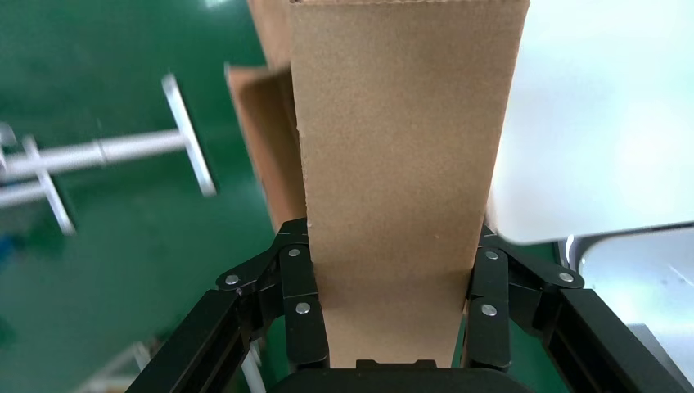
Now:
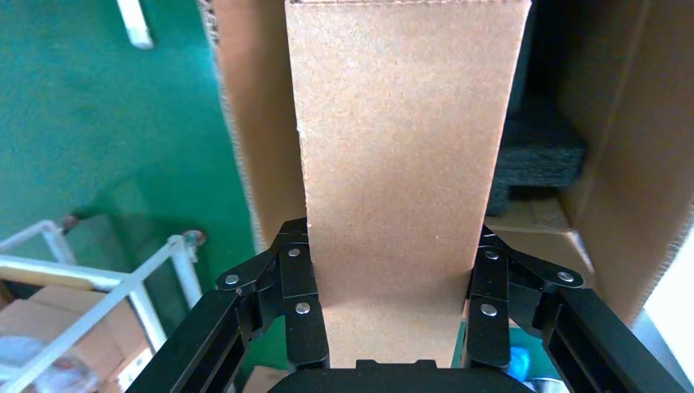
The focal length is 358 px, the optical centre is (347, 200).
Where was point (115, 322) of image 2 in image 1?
out of view
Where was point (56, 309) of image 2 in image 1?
out of view
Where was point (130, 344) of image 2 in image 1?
out of view
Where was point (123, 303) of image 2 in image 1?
out of view
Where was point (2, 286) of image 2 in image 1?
out of view
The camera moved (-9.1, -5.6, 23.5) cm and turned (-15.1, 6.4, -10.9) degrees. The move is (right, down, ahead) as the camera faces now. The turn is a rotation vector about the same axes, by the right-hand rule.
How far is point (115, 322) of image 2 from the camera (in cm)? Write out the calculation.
Match in image 1: out of view, so can't triangulate
Depth ~ 99.0 cm
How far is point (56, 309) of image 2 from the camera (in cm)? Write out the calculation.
Match in image 1: out of view, so can't triangulate
Depth ~ 98.8 cm
